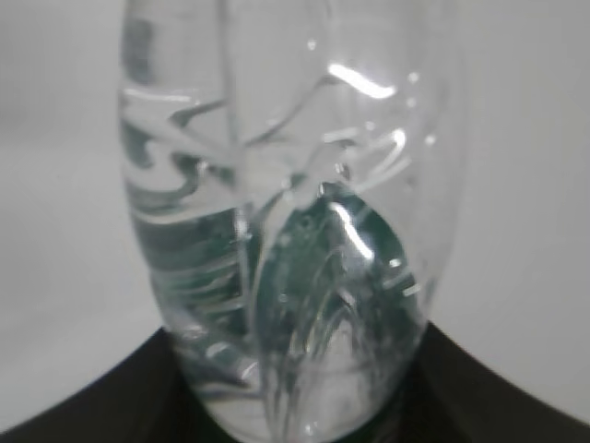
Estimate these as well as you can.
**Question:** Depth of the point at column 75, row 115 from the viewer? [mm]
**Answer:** It's about 252mm away.

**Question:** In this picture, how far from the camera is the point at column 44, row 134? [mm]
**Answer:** It's roughly 232mm from the lens.

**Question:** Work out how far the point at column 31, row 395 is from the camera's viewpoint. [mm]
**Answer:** The point at column 31, row 395 sits about 231mm away.

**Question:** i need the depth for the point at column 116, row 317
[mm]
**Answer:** It's roughly 291mm from the lens.

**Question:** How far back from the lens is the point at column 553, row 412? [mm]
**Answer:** The point at column 553, row 412 sits about 65mm away.

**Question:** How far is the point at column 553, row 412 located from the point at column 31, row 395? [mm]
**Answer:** Just about 248mm.

